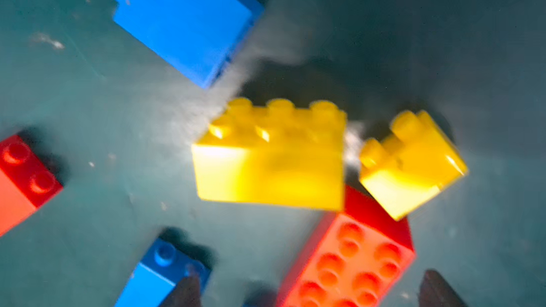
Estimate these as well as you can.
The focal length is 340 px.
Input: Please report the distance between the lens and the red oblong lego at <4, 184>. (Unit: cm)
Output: 14.8 cm
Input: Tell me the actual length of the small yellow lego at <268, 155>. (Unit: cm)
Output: 4.9 cm
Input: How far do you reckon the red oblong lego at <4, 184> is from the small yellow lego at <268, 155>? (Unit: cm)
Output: 12.7 cm
